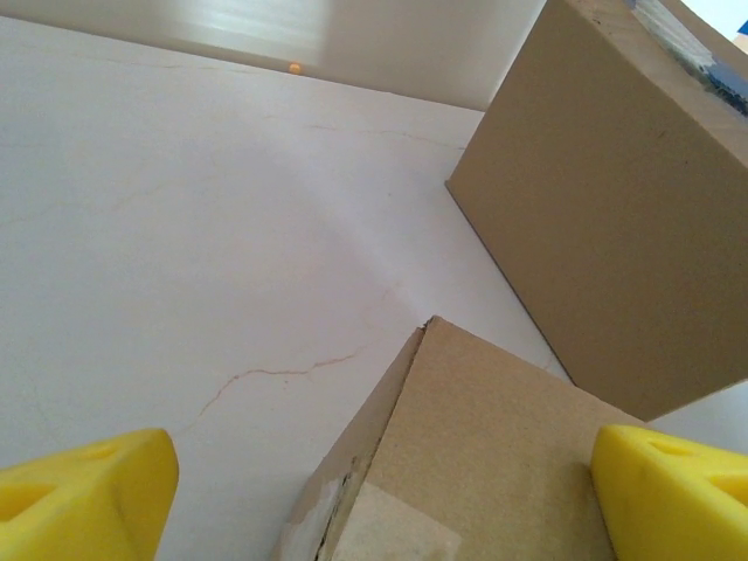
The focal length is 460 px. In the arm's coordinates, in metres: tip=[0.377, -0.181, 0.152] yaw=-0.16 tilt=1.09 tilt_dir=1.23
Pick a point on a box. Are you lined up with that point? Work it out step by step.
Box: at (479, 444)
Going straight down, the gripper lands at: (382, 450)
Offset right in the picture ~ 0.017 m
Offset up in the picture ~ 0.000 m
Picture right, in the arm's axes = (cos(yaw), sin(yaw)) = (cos(-0.16), sin(-0.16)) = (0.987, -0.159)
Picture up, in the arm's axes = (-sin(yaw), cos(yaw)) = (0.159, 0.987)
Move = offset right * picture right + offset up * picture up = 0.017 * (0.987, -0.159) + 0.000 * (0.159, 0.987) = (0.017, -0.003) m
Goal = tip + move = (0.377, -0.181) + (0.017, -0.003) = (0.394, -0.184) m
Length of the move = sqrt(0.017**2 + (-0.003)**2) = 0.017 m
Lined up (within 0.02 m)? 0.017 < 0.02, so yes
